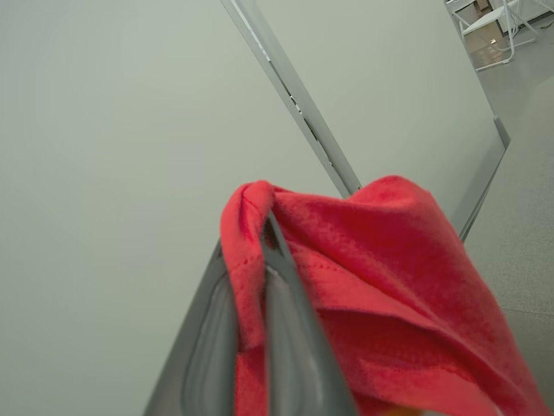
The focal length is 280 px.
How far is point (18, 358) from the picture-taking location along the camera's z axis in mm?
354

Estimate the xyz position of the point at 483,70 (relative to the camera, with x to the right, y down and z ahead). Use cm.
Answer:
(198.0, -131.7, 281.2)

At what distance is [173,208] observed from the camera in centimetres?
50.6

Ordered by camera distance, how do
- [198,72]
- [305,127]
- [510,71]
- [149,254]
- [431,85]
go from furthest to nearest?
[510,71], [431,85], [305,127], [198,72], [149,254]

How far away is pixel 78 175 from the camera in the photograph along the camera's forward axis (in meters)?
0.415

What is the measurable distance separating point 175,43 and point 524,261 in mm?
759

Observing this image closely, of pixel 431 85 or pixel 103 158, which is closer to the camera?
pixel 103 158

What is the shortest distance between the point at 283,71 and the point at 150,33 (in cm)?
31.6

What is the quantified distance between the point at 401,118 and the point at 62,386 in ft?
3.473

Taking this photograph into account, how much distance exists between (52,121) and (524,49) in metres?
3.716

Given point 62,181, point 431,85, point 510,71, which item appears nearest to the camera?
point 62,181

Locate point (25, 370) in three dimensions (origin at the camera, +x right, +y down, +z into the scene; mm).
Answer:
(-365, 239, 359)

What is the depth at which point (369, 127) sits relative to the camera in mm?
843

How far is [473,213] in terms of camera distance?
3.579ft

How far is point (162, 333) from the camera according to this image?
1.577ft

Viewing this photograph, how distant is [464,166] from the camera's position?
1126 mm

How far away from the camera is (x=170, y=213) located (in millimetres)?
503

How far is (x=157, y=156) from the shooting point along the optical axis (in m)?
0.494

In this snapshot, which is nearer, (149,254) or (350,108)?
(149,254)

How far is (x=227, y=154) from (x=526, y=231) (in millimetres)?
591

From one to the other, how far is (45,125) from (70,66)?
112mm

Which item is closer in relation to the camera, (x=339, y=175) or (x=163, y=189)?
(x=163, y=189)

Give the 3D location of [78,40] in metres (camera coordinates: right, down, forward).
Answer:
(-0.339, -0.288, 0.426)
